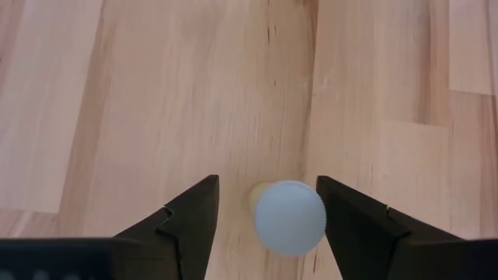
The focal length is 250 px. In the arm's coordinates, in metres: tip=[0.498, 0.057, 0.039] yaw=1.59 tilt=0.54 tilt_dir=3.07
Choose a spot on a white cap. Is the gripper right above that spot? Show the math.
White cap: pixel (289, 213)
Going straight down, the gripper lands at: (271, 184)
Gap right in the picture ≈ 0.003 m
Gap up in the picture ≈ -0.010 m
Picture right, in the arm's axes = (cos(yaw), sin(yaw)) = (cos(1.59), sin(1.59)) = (-0.019, 1.000)
Picture up, in the arm's axes = (-sin(yaw), cos(yaw)) = (-1.000, -0.019)
Move = gap right × picture right + gap up × picture up = 0.003 × (-0.019, 1.000) + (-0.010) × (-1.000, -0.019) = (0.010, 0.003) m
New position = tip + move = (0.498, 0.057) + (0.010, 0.003) = (0.508, 0.060) m
Length of the move = √(0.010² + 0.003²) = 0.010 m
Lined up (within 0.02 m)? 0.010 < 0.02, so yes
